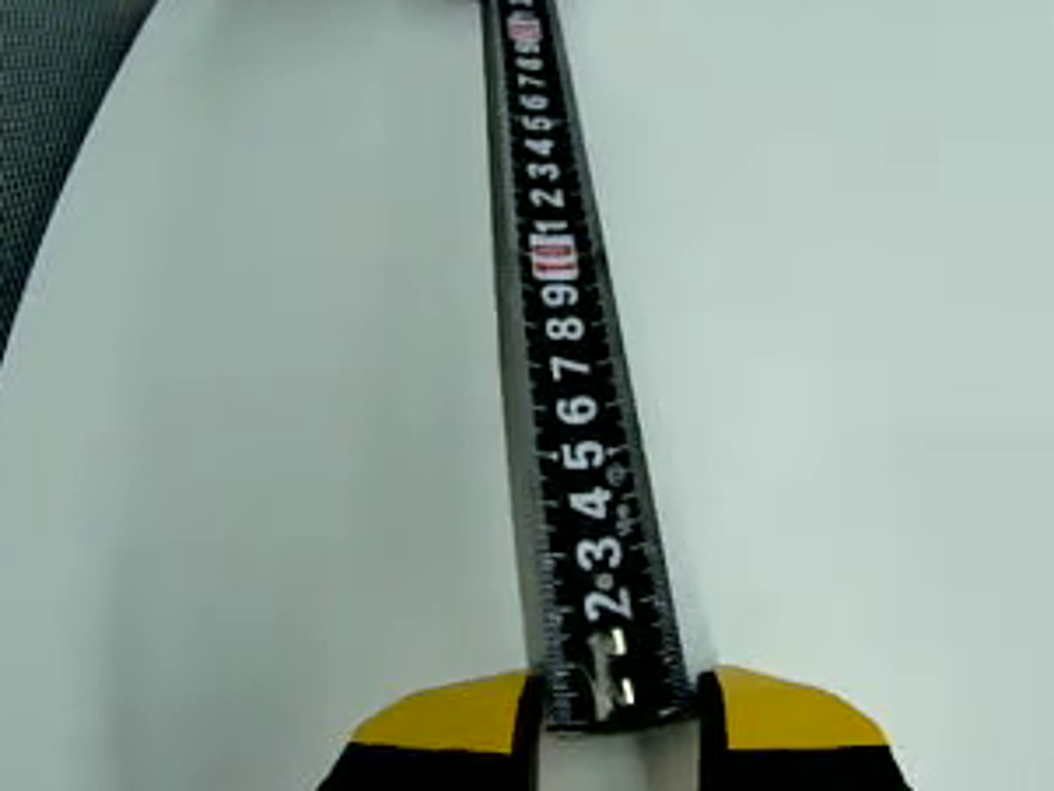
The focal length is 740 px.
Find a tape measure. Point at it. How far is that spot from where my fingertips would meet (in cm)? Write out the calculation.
Where the fingertips would meet: pixel (643, 645), depth ≈ 12.5 cm
Tape measure: pixel (614, 659), depth ≈ 11.3 cm
Forward = object depth − fingertip depth = 11.3 − 12.5 = -1.2 cm
Right of the fingertips ≈ -0.5 cm
Down from the fingertips ≈ -0.4 cm
Distance = √(forward² + right² + down²) = √((-1.2)² + (-0.5)² + (-0.4)²) = 1.4 cm
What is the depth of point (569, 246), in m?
0.170
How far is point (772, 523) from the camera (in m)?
0.143
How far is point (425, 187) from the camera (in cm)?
19.6
